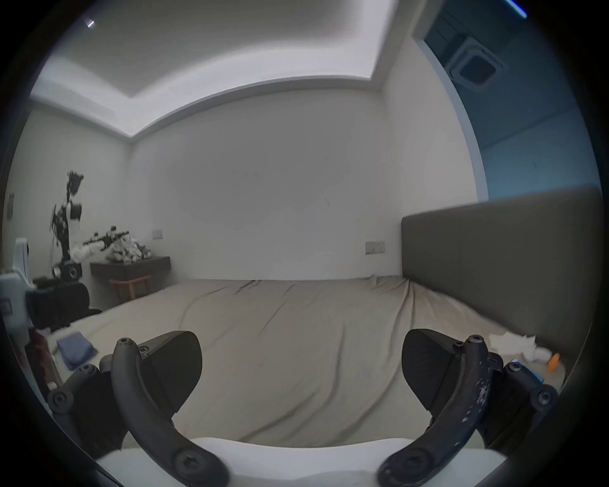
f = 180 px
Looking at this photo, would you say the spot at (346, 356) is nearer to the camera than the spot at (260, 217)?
Yep
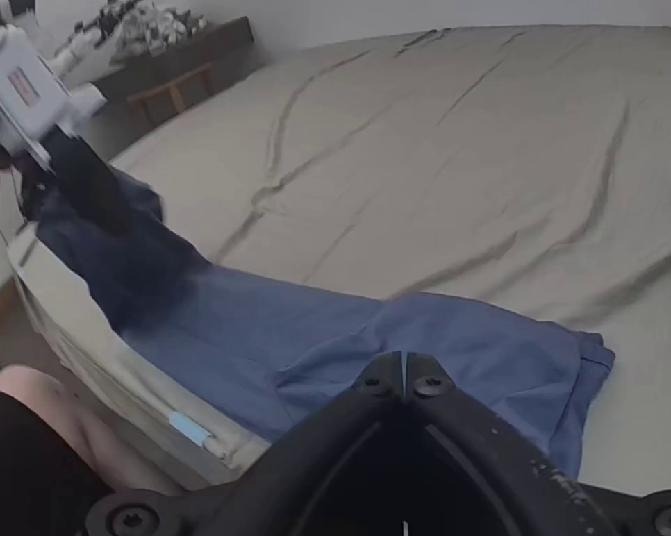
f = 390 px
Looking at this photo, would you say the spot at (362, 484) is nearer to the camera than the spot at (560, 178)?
Yep
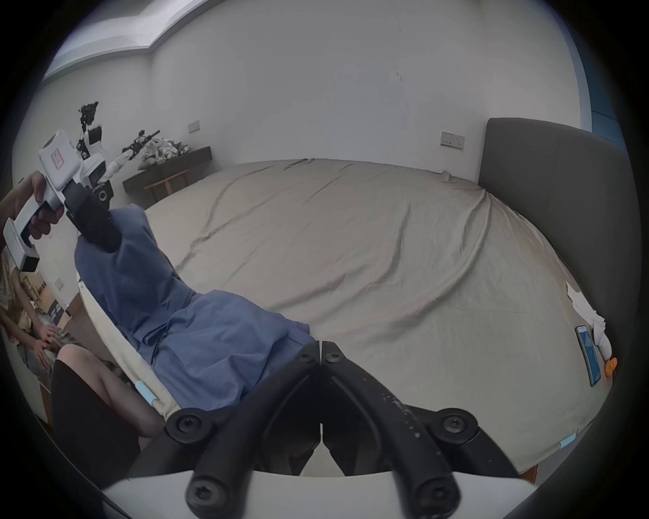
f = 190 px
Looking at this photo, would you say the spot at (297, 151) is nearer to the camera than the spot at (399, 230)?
Nope
